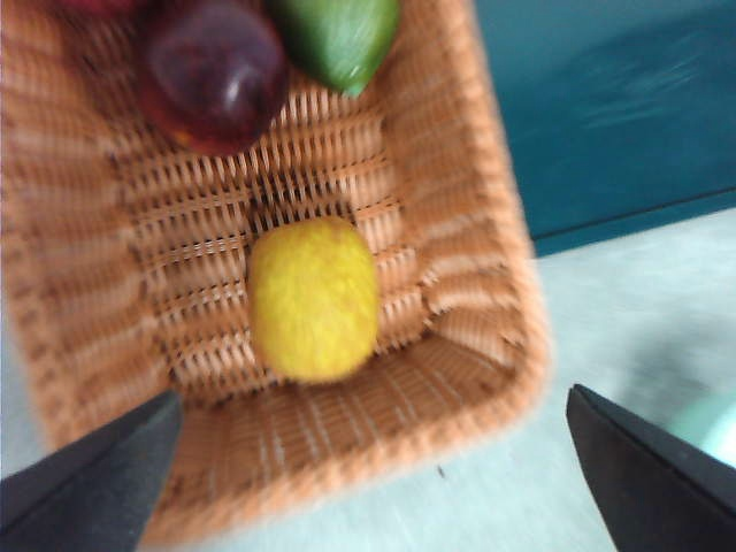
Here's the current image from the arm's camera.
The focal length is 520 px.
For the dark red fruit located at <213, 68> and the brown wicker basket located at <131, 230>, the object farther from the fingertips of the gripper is the brown wicker basket.
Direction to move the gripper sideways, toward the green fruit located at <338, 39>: left.
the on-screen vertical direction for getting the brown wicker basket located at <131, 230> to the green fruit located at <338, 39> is up
